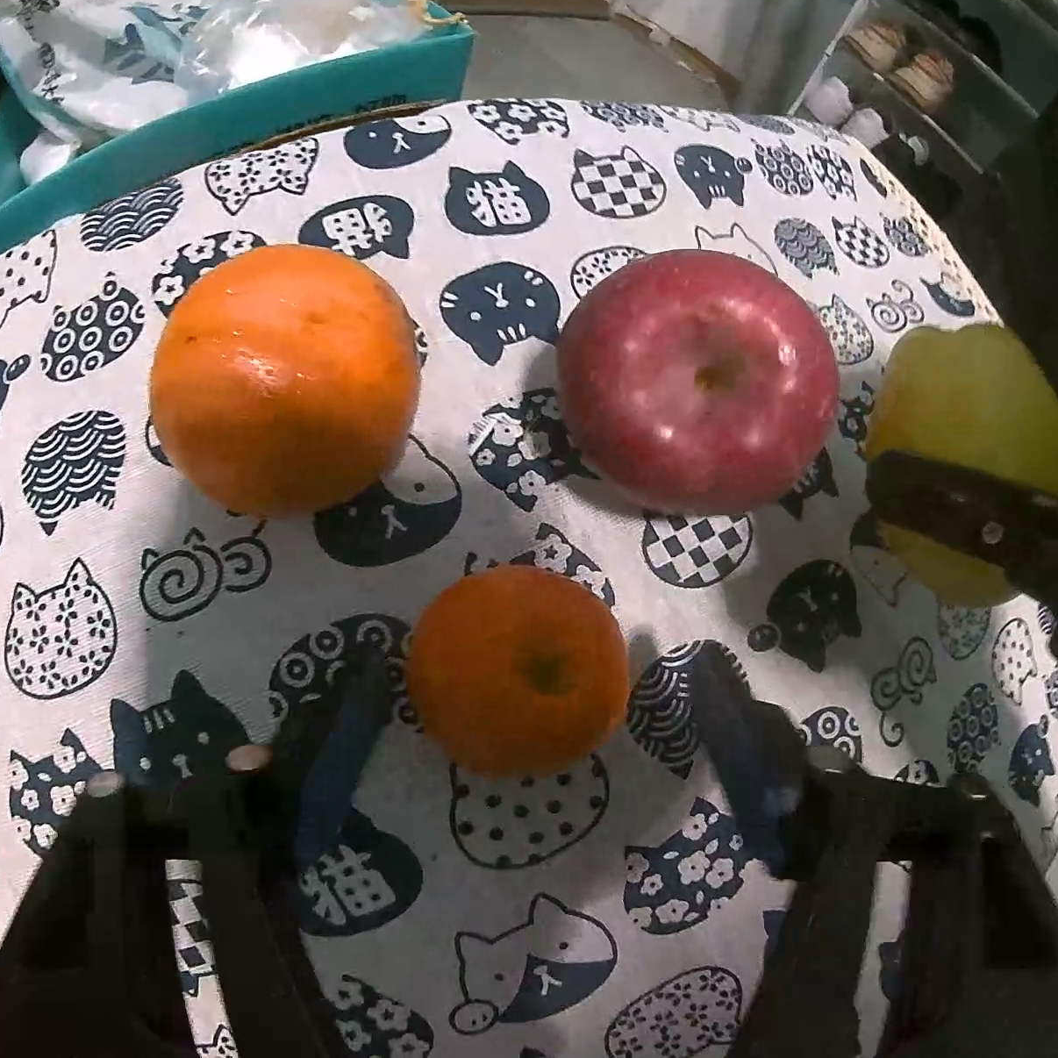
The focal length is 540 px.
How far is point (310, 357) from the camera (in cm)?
9.4
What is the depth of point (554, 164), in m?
0.177
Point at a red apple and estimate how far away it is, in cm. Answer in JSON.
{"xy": [701, 377], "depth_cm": 11.5}
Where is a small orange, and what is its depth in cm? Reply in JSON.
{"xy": [518, 671], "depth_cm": 8.7}
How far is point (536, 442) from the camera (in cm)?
15.7
